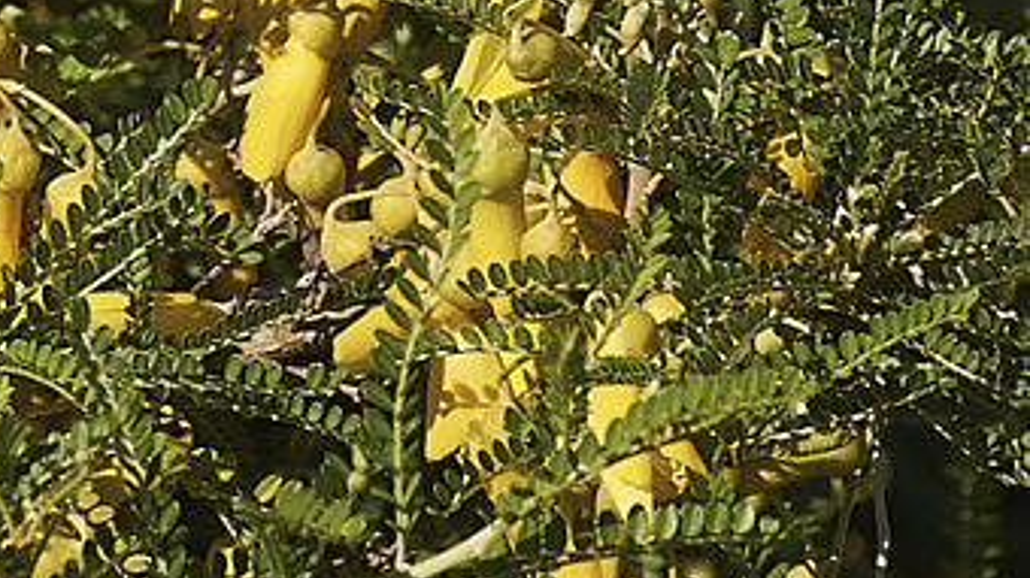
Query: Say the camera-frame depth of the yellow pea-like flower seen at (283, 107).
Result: Around 83.2 cm
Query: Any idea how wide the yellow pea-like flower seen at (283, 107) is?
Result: Around 1.4 cm
